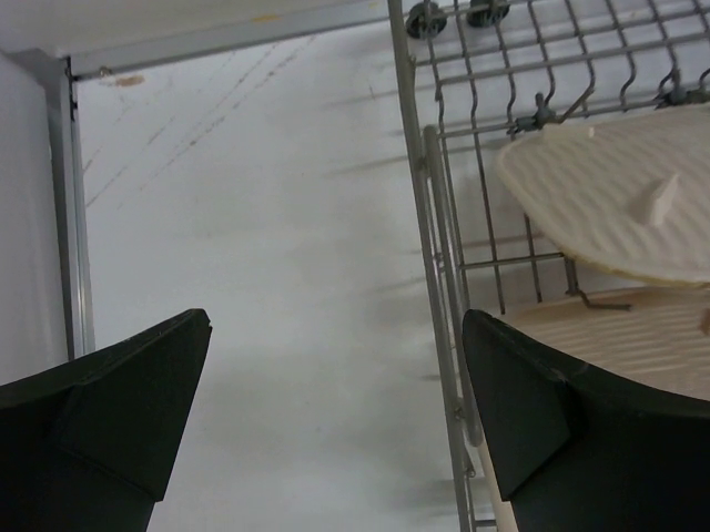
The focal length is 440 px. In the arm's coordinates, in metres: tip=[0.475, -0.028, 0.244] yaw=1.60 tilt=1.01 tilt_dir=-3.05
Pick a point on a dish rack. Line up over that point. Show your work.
Dish rack: pixel (486, 67)
Going straight down, the gripper lands at: (381, 321)
Gap right in the image ~ 0.098 m
Gap up in the image ~ 0.223 m
Image right, in the arm's axes = (cos(yaw), sin(yaw)) = (cos(1.60), sin(1.60)) = (-0.029, 1.000)
Image up, in the arm's axes = (-sin(yaw), cos(yaw)) = (-1.000, -0.029)
Move = gap right * image right + gap up * image up = 0.098 * (-0.029, 1.000) + 0.223 * (-1.000, -0.029) = (-0.226, 0.092) m
New position = tip + move = (0.475, -0.028) + (-0.226, 0.092) = (0.249, 0.064) m
Distance to move = sqrt((-0.226)**2 + 0.092**2) = 0.244 m
Lined up before moving (within 0.02 m)? 0.244 >= 0.02, so no
